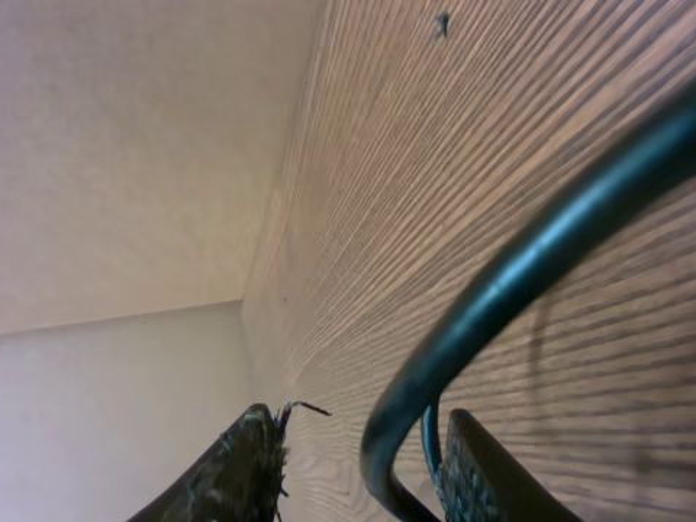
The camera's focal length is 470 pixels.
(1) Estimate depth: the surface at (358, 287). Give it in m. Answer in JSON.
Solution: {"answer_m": 0.281}
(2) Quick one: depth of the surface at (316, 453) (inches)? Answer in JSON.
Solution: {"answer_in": 17.3}
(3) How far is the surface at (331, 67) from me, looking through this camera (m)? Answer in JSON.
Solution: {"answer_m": 0.274}
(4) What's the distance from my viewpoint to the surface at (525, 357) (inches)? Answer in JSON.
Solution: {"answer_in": 5.9}
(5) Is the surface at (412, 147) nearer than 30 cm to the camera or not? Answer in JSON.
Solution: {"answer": true}
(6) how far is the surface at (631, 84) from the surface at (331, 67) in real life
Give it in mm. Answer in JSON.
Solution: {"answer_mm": 200}
